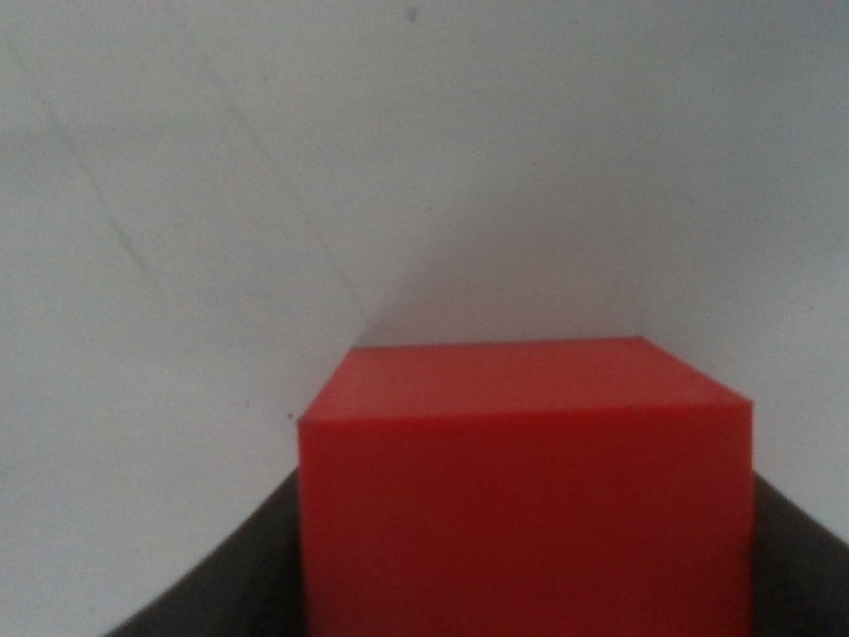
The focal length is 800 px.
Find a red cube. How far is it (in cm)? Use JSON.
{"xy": [526, 469], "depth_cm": 9.1}
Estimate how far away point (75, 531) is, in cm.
13.2
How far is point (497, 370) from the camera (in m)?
0.114
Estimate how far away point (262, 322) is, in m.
0.131
